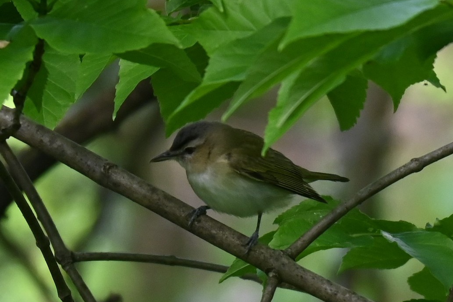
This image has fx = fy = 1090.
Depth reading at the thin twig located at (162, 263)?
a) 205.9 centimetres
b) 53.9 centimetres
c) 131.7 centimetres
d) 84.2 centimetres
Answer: b
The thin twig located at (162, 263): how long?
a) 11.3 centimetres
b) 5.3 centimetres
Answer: a
